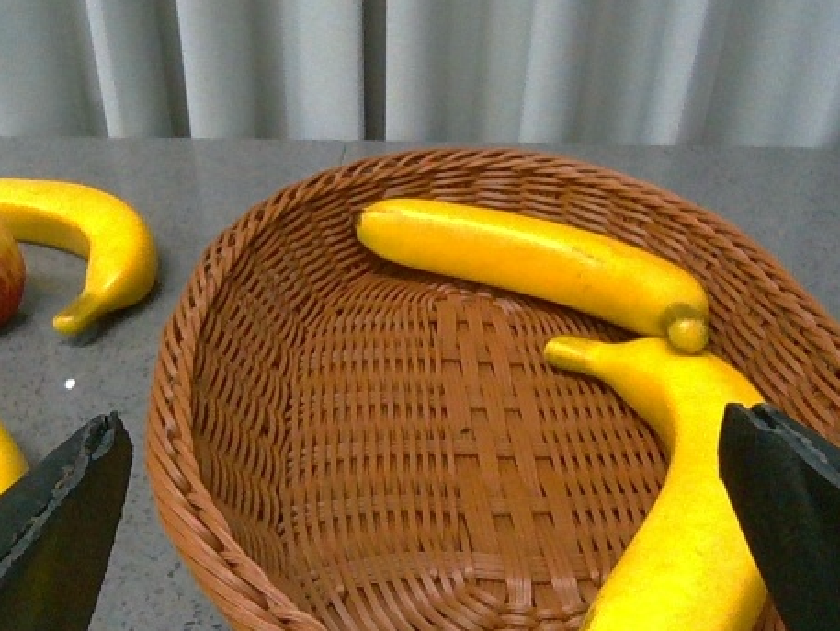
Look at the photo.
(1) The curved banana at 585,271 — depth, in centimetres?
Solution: 35.3 centimetres.
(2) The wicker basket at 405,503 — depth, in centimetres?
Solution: 27.9 centimetres.
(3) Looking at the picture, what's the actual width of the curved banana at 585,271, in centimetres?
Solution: 3.9 centimetres.
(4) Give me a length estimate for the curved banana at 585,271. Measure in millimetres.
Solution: 177 millimetres.
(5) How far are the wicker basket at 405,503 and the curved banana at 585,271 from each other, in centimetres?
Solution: 14.8 centimetres.
